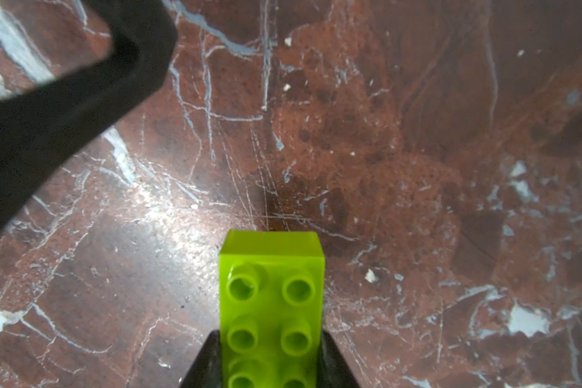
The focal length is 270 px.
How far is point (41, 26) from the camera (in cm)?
10.4
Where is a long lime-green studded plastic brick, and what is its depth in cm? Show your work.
Location: (272, 265)
Edge pixels: (221, 327), (320, 327)
Apparent size = 320 − 221 = 99 px
Real size ≈ 3.0 cm
Depth = focal length × real size / apparent size = 270 × 3.0 / 99 = 8.2 cm
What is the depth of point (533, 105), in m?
0.10
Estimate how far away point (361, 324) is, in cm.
13.0
